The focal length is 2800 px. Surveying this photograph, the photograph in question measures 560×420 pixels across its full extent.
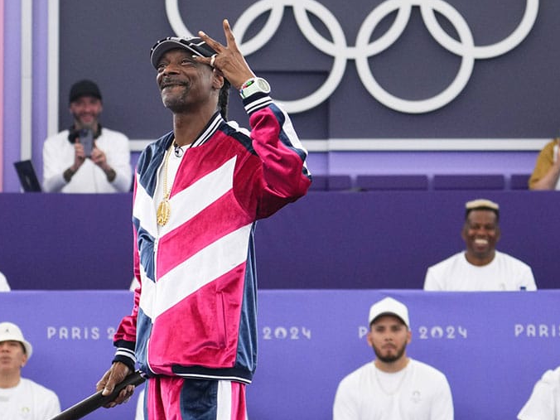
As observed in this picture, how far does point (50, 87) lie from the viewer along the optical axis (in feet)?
71.2

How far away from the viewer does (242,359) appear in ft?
24.1

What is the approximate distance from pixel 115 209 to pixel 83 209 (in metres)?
0.21

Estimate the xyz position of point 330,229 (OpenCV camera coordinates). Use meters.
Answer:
(0.32, 0.12, 17.55)

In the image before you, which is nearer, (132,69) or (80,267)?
(80,267)

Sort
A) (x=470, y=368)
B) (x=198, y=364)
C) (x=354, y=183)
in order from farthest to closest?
(x=354, y=183), (x=470, y=368), (x=198, y=364)

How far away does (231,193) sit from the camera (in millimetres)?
7421

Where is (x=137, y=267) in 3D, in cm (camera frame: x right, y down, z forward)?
(-40, 16, 793)

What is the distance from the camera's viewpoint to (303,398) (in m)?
15.1

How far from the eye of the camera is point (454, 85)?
21607 mm

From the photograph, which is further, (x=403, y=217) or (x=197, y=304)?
(x=403, y=217)

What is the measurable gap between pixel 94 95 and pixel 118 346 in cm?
1179

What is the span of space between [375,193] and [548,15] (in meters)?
4.72

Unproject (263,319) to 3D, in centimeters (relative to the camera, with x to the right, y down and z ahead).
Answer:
(-9, 59, 1521)

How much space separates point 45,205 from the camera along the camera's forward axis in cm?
1769

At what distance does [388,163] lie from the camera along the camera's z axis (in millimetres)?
21679

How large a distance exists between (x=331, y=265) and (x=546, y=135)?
175 inches

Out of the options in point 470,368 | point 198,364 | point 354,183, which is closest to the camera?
point 198,364

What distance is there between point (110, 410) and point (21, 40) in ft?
23.7

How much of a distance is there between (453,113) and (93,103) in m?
3.44

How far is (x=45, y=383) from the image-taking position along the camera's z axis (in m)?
15.2

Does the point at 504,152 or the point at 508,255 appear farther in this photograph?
the point at 504,152

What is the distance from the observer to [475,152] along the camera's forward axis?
21.7 m
